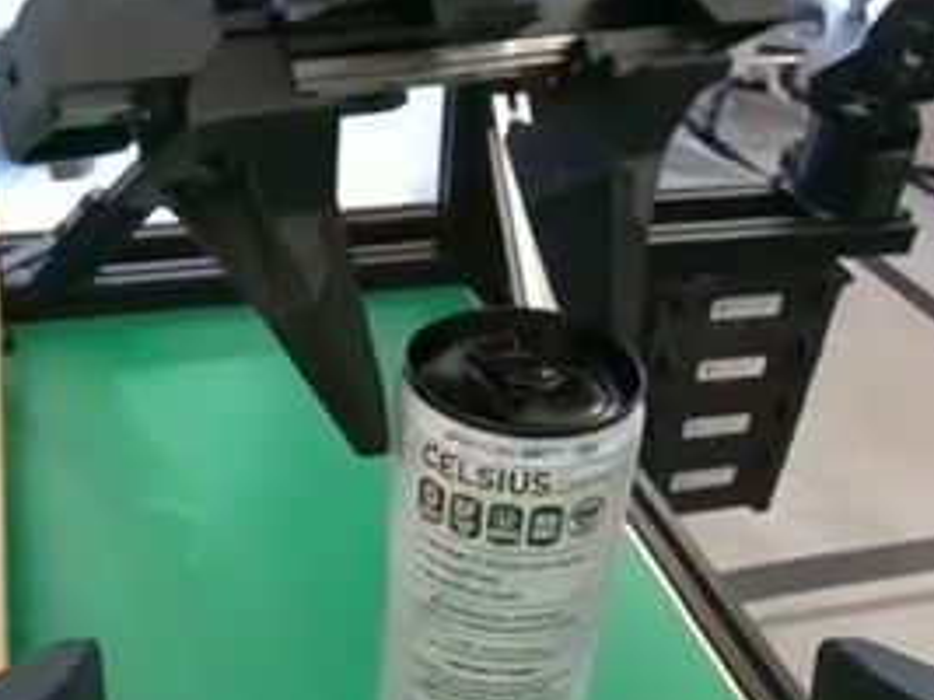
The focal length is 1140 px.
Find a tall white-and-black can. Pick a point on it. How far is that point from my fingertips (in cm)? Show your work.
Where the fingertips would meet: pixel (461, 693), depth ≈ 11.0 cm
Tall white-and-black can: pixel (505, 596), depth ≈ 27.0 cm
Forward = object depth − fingertip depth = 27.0 − 11.0 = 16.0 cm
Right of the fingertips ≈ 2.5 cm
Down from the fingertips ≈ 0.5 cm
Straight-line distance = √(forward² + right² + down²) = √(16.0² + 2.5² + 0.5²) = 16.2 cm
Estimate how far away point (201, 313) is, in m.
0.603
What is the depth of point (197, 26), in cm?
21.5
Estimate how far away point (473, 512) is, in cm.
25.6
